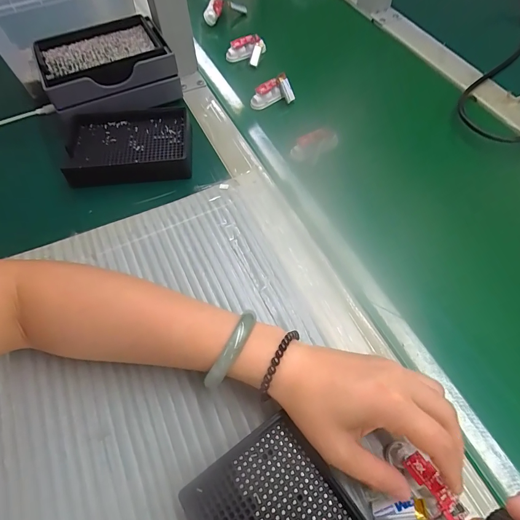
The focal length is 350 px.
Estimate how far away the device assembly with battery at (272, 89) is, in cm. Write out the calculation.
Edge pixels: (250, 105), (291, 87)
True size ≈ 6.0 cm
Size in pixels = sqrt((291 - 250)^2 + (105 - 87)^2) = 45 px
Distance from the camera = focal length * true size / size in pixels = 350 * 6.0 / 45 = 46.7 cm
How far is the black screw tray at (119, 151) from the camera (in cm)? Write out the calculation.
Edge pixels: (66, 150), (192, 140)
True size ≈ 14.9 cm
Size in pixels = sqrt((192 - 66)^2 + (150 - 140)^2) = 126 px
Distance from the camera = focal length * true size / size in pixels = 350 * 14.9 / 126 = 41.4 cm
